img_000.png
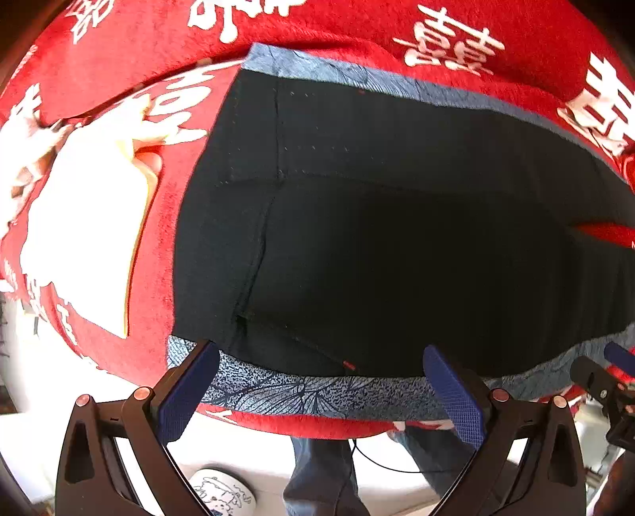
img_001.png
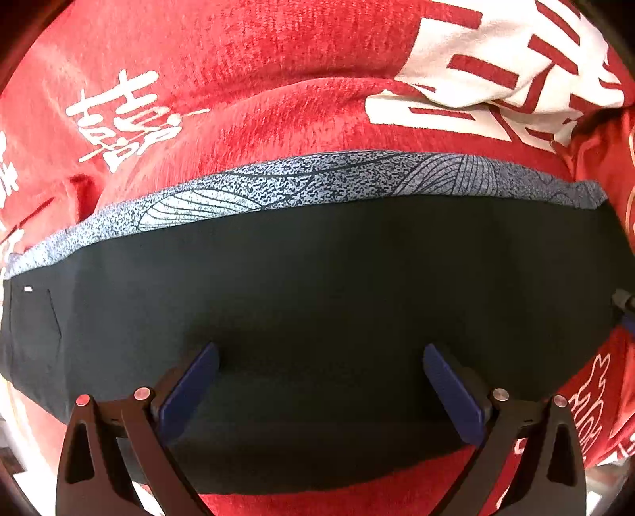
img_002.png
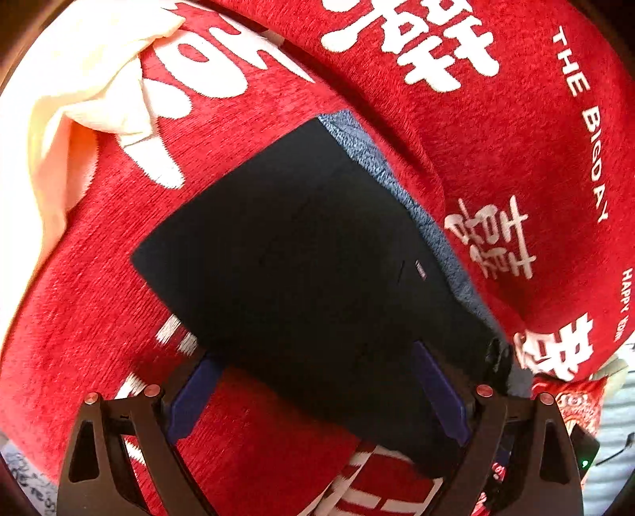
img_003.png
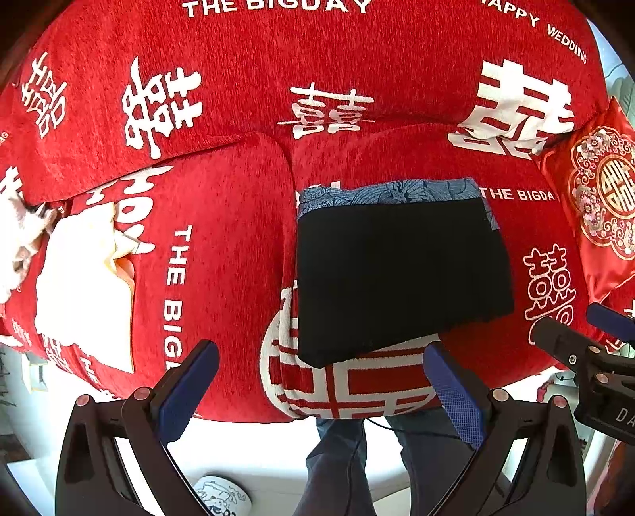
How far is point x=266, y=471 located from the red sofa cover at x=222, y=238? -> 1.032 m
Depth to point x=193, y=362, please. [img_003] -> 0.090 m
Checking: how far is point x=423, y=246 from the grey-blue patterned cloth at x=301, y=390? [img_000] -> 0.140 m
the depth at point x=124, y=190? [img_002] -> 0.098 m
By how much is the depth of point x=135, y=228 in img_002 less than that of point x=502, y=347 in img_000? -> 0.049 m
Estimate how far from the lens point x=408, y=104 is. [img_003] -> 0.356 m
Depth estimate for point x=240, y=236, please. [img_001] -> 0.127 m
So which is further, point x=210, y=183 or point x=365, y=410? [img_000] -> point x=210, y=183
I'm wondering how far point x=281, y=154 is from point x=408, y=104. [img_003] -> 0.262 m
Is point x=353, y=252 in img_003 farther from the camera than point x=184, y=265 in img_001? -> yes
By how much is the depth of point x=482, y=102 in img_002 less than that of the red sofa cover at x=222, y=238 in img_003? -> 0.190 m
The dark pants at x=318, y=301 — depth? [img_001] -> 0.109 m
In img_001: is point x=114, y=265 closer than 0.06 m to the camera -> no
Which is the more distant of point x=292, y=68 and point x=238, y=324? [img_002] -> point x=292, y=68
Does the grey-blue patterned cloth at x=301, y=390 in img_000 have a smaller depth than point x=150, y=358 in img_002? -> no
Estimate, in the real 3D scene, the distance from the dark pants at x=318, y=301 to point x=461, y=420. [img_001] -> 0.078 m
